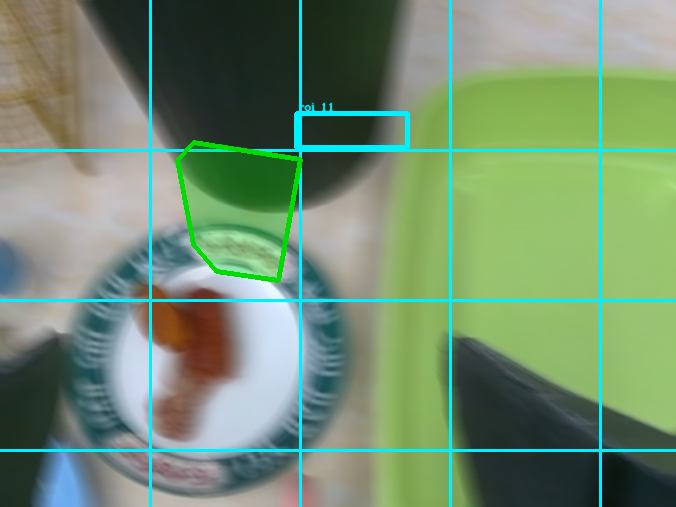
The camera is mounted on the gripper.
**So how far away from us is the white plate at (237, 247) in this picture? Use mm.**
482 millimetres.

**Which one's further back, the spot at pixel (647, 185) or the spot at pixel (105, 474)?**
The spot at pixel (647, 185).

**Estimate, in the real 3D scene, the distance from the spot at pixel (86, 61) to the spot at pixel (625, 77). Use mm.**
466 millimetres.

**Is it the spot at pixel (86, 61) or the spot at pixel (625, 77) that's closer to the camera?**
The spot at pixel (625, 77).

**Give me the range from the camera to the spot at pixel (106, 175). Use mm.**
533 millimetres.

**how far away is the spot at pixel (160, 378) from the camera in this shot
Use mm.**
447 millimetres.

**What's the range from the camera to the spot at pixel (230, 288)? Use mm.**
477 millimetres.

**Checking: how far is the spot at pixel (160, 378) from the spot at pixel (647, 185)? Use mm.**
397 millimetres.

